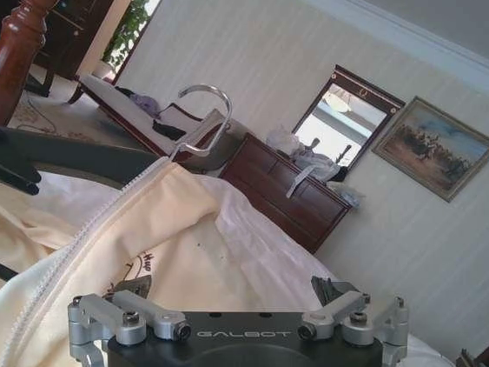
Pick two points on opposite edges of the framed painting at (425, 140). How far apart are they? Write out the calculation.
True size ≈ 80.4 cm
Edge pixels: (396, 120), (474, 173)
Apparent size = √((474 - 396)² + (173 - 120)²) = 94 px
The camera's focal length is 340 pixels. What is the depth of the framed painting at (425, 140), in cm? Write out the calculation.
Depth = focal length · true size / apparent size = 340 · 80.4 / 94 = 290.8 cm
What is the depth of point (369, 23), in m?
3.299
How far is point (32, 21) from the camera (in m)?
0.776
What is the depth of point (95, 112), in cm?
421.5
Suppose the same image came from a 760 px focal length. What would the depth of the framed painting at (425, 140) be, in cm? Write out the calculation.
Depth = focal length · true size / apparent size = 760 · 80.4 / 94 = 650.0 cm
